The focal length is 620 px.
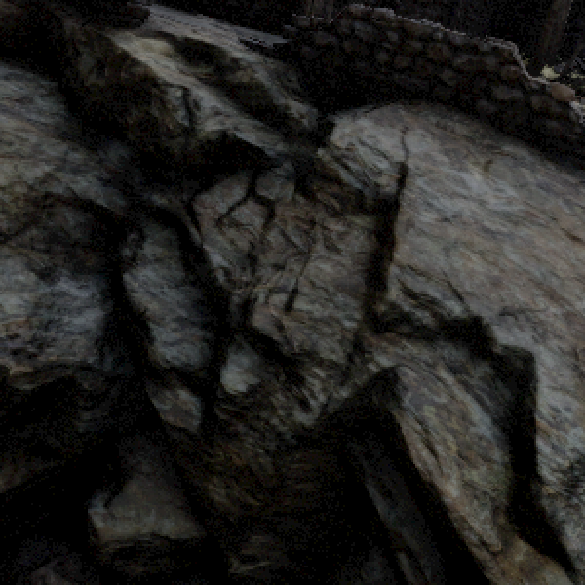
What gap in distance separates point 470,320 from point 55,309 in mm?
3360

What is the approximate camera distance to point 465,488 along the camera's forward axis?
13.0 feet

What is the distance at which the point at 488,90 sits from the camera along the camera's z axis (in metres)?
5.57

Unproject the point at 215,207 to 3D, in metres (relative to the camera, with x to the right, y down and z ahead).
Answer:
(-0.67, -0.79, 5.78)

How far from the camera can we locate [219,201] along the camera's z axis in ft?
19.0

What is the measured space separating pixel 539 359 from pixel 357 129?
8.79ft

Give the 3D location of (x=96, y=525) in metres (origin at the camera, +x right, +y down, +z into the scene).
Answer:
(-1.49, 1.80, 5.34)

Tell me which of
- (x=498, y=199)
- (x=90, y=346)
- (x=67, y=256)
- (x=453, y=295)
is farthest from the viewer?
(x=67, y=256)

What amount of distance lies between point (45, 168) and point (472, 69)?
401cm

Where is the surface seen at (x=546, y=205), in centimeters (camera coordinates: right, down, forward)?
(216, -74, 501)

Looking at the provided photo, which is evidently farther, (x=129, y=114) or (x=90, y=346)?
(x=129, y=114)

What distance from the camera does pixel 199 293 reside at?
5649mm

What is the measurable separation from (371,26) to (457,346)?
3.42 m

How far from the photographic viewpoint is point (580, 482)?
3692 mm

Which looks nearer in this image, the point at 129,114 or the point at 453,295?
the point at 453,295

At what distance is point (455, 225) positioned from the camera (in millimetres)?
4849

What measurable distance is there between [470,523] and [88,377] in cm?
326

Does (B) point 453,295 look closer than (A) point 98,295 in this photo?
Yes

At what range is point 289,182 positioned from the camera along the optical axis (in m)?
5.78

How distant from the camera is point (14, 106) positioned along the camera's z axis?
6032 millimetres

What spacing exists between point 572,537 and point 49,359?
3968mm

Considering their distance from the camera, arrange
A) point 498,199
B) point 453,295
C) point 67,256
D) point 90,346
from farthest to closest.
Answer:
point 67,256 → point 90,346 → point 498,199 → point 453,295

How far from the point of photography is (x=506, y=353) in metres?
4.23
